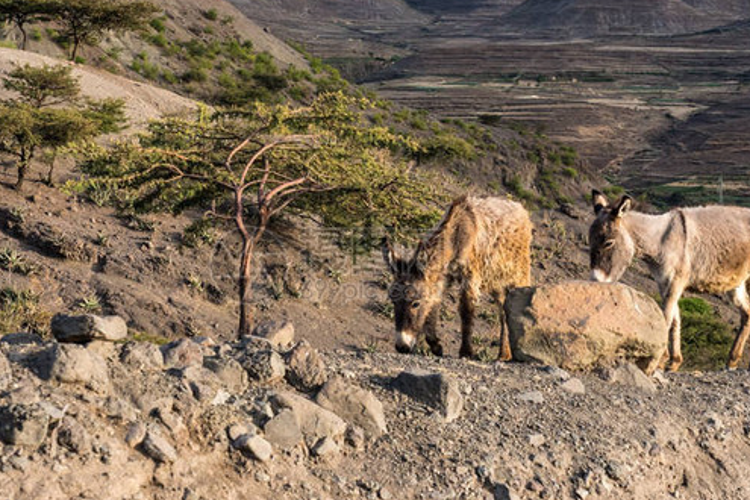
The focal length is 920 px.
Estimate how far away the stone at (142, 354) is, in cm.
727.3
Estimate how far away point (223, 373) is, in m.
7.332
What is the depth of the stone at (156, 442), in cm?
639.8
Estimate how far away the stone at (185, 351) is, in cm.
748.8
